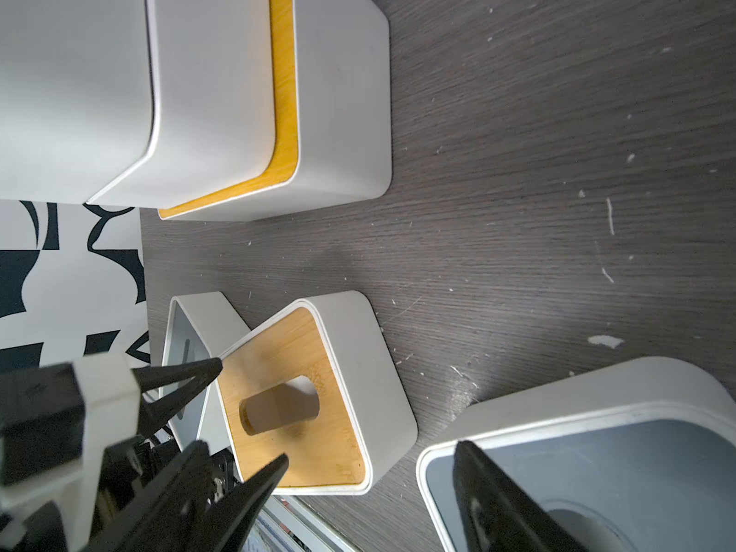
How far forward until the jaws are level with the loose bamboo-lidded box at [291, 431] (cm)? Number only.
9.9
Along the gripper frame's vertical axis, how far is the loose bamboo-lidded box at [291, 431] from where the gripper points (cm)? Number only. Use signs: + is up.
-11.3
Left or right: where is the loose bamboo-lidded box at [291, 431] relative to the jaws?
left
